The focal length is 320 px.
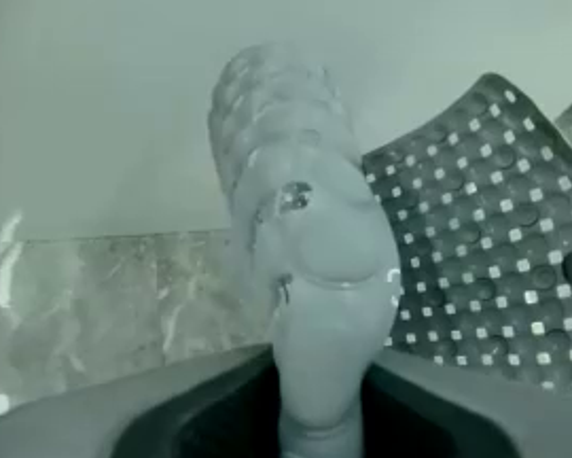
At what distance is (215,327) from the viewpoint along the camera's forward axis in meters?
0.535

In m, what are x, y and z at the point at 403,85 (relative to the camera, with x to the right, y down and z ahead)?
(0.147, -0.178, 0.360)

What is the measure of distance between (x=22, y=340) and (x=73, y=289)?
12.6cm

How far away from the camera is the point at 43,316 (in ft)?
1.575

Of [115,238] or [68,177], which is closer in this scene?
[68,177]

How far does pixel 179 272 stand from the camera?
1.841 feet

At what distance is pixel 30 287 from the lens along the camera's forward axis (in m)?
0.491

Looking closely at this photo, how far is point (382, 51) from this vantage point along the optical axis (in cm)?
30.8

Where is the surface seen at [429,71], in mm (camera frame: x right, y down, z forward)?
(176, -192, 342)

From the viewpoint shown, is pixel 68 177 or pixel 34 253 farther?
pixel 34 253

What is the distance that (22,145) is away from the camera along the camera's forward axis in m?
0.322

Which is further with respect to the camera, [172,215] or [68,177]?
[172,215]

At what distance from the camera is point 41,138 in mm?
323

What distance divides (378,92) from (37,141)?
16.64 inches

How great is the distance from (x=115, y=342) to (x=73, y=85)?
0.406 m

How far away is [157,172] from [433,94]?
39.7 cm

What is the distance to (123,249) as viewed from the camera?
21.98 inches

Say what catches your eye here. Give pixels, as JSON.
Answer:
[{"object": "mat", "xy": [509, 238]}]
